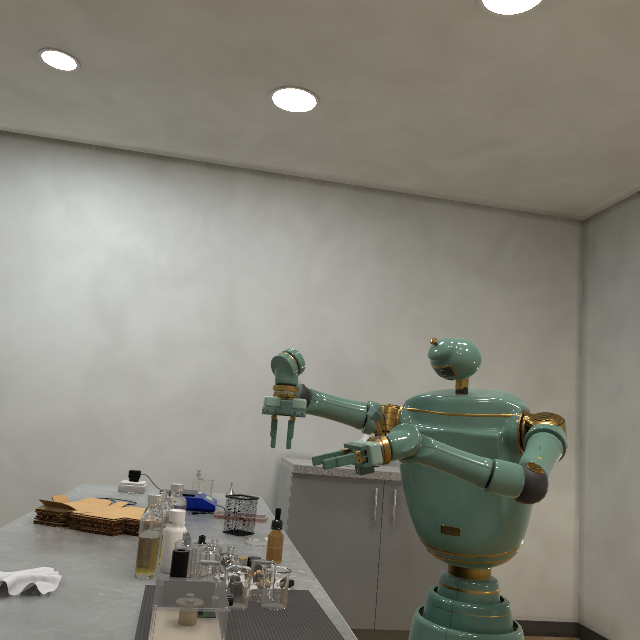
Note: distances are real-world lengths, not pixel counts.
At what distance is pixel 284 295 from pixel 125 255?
0.905 meters

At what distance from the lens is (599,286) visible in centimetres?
367.9

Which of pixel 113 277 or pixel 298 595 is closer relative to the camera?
pixel 298 595

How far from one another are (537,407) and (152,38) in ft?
9.358

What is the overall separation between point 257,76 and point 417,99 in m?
0.703

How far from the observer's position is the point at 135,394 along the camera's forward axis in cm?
327.0

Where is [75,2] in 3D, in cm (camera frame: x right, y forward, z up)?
(-89.6, 224.0, 116.3)

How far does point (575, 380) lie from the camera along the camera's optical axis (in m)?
3.745

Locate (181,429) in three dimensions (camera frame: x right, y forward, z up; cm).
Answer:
(-74.4, 328.5, -58.8)

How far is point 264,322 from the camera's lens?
345.6 cm

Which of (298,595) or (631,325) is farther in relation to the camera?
(631,325)

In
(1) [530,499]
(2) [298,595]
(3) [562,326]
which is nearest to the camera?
(2) [298,595]

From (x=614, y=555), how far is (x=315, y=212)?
250.7 cm

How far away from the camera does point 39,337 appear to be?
322.8 centimetres

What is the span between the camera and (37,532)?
139.0 centimetres

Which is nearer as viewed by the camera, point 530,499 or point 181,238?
point 530,499

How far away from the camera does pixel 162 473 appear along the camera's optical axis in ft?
10.606

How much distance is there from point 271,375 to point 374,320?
683 millimetres

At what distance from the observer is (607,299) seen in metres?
3.589

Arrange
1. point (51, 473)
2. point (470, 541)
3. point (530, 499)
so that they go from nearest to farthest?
point (530, 499), point (470, 541), point (51, 473)

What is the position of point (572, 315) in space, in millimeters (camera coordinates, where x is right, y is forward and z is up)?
(1573, 3810, 28)

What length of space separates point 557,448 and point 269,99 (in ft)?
6.546

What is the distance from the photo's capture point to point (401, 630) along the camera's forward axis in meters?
2.920
